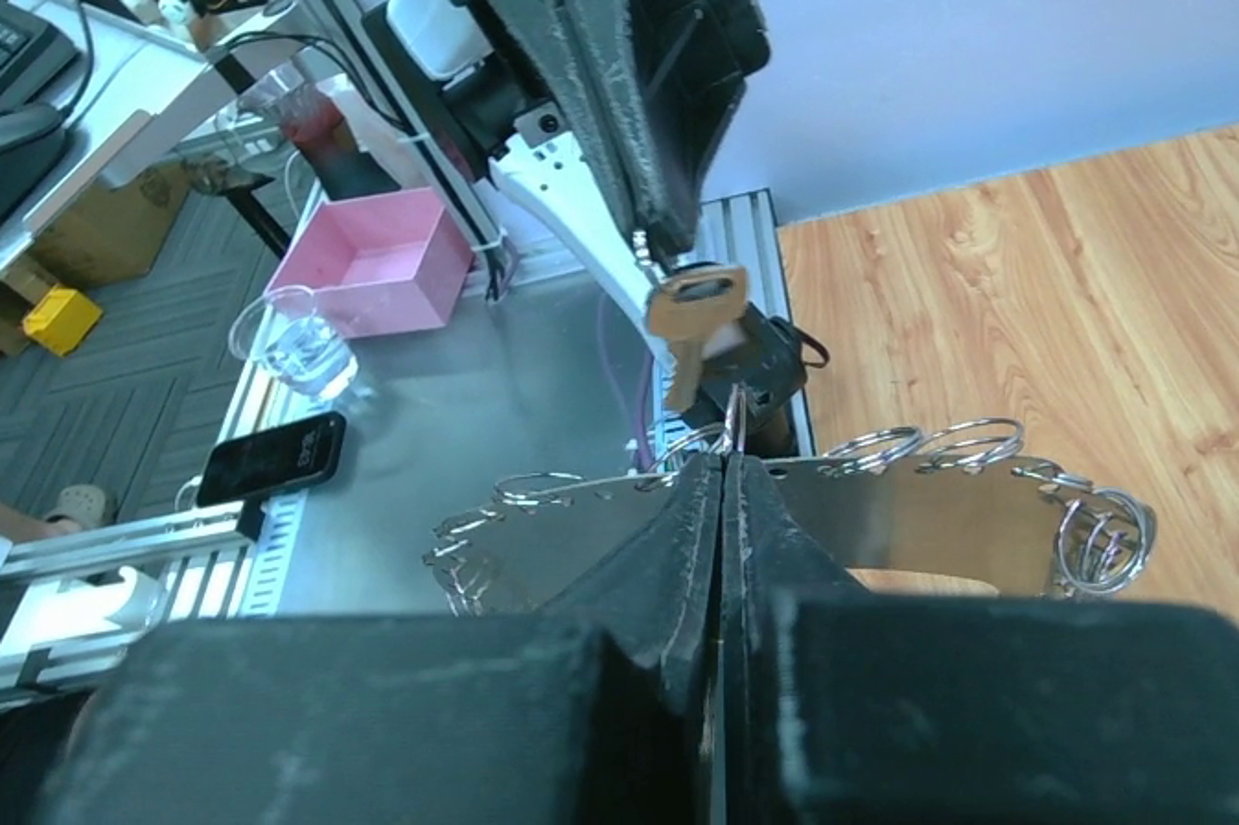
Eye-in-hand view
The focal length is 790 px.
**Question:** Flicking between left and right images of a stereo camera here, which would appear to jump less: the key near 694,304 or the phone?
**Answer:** the phone

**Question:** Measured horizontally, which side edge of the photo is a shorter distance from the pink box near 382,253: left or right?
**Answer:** left

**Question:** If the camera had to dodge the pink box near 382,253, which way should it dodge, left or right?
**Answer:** right

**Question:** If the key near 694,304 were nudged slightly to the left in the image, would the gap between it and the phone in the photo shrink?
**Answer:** yes

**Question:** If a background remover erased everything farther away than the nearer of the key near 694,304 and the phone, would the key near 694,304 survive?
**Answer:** yes

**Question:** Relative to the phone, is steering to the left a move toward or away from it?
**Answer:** toward

